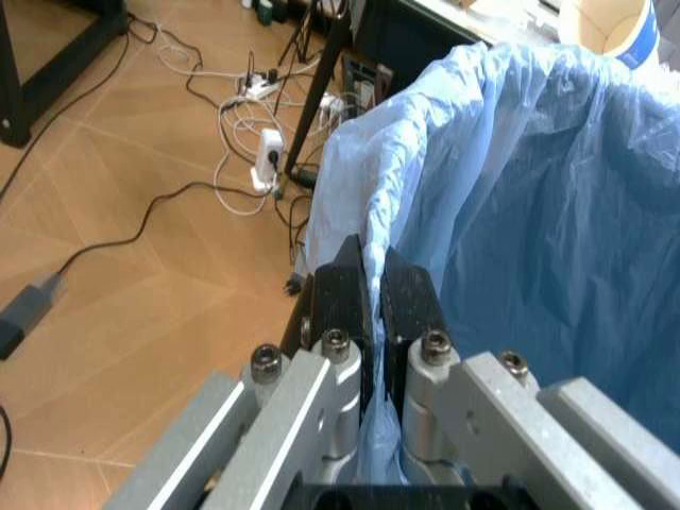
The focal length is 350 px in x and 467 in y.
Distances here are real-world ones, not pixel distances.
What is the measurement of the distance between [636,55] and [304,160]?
1.160 m

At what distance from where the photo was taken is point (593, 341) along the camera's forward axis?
196 mm

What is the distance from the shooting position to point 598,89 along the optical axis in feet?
0.508

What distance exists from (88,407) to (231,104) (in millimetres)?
1085

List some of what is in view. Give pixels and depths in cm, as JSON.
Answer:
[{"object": "blue bag", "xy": [531, 190], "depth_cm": 18.2}]

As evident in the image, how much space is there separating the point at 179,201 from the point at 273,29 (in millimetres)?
1385

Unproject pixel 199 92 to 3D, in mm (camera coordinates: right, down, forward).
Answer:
(-601, -531, 1474)

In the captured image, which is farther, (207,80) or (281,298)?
(207,80)

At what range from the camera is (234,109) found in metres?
1.503

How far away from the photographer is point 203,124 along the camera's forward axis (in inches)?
53.89

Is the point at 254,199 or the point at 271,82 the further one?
the point at 271,82

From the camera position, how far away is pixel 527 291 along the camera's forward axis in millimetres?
206

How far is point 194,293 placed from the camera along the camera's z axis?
3.125 ft

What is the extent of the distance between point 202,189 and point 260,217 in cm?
20.9

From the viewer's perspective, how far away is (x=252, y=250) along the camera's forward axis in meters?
1.114

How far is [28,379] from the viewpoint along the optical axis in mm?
707

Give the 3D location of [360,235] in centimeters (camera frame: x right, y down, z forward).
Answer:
(0.8, -0.6, 11.9)

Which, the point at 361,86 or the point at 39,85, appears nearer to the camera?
the point at 39,85
